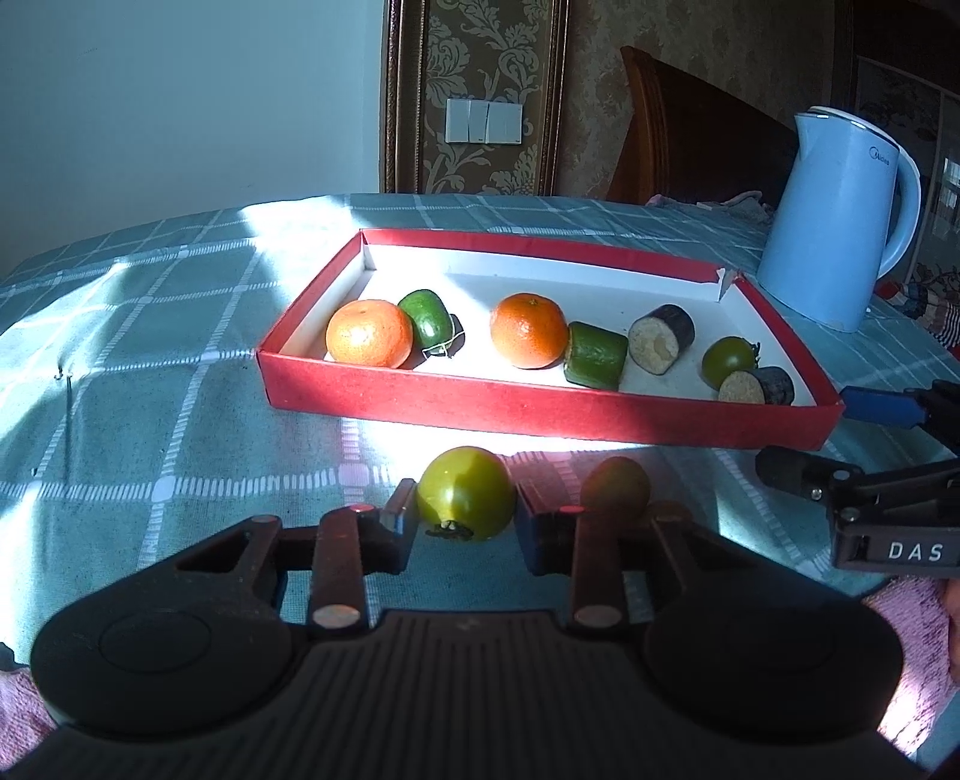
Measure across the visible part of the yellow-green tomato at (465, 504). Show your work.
Actual size ~ 3.0 cm
Edges: (464, 540), (468, 446)
Size in the image = sqrt((468 - 464)**2 + (540 - 446)**2) = 94 px
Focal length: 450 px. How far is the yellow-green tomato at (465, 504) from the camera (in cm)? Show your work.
Distance from the camera = focal length * actual size / size in the image = 450 * 3.0 / 94 = 14.4 cm
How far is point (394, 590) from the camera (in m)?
0.142
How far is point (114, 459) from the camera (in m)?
0.171
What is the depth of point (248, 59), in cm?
55.9
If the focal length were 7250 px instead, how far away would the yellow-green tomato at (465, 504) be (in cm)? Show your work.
Distance from the camera = focal length * actual size / size in the image = 7250 * 3.0 / 94 = 231.4 cm
